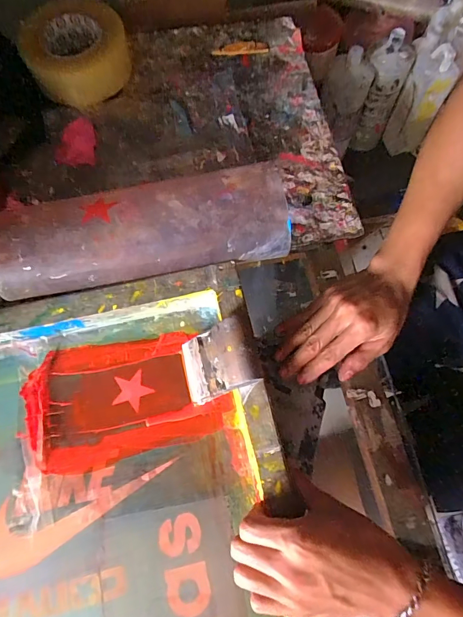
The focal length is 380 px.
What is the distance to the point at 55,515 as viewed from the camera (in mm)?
361

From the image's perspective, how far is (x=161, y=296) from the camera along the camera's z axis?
0.387m

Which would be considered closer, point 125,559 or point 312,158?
point 125,559

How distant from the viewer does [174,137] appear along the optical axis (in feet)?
1.660

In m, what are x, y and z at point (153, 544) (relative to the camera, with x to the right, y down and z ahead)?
(-0.071, 0.217, 0.352)

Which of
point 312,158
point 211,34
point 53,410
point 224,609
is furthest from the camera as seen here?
point 211,34

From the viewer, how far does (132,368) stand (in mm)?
405

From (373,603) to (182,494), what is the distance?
177mm

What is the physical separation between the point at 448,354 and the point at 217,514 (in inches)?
12.99

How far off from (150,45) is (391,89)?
1.389ft

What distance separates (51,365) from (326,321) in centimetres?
29.3

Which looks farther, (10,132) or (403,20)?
(403,20)

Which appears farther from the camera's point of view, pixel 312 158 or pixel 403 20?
pixel 403 20

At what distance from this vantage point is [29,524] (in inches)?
14.09

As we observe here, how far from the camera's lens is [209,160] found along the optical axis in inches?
19.47

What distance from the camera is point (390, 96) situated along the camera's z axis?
0.689 m

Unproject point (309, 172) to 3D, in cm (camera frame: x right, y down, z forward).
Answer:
(10.0, -17.5, 48.5)

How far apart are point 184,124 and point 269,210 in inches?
6.92

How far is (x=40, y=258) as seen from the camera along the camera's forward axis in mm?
363

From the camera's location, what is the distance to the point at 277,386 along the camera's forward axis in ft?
1.300

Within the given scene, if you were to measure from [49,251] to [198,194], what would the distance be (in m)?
0.201

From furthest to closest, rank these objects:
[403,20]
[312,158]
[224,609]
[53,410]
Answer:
[403,20], [312,158], [53,410], [224,609]

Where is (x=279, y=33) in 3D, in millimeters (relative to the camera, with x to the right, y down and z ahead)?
(71, -402, 550)
